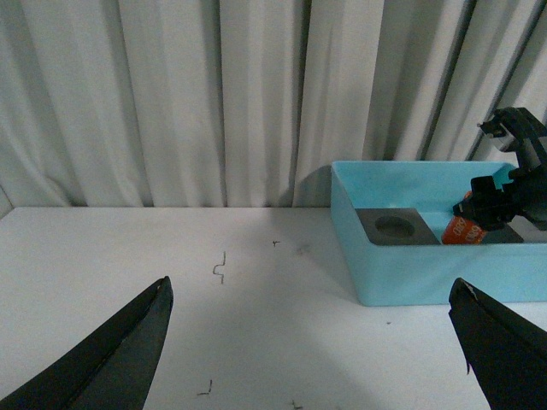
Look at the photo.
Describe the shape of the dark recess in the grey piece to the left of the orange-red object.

The dark recess is round.

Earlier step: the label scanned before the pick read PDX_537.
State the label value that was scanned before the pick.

The scanned label value was PDX_537.

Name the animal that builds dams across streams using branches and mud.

A beaver

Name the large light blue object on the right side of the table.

It is an open box.

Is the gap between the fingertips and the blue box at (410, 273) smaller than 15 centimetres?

No

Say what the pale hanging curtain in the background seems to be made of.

The curtain seems to be made of fabric.

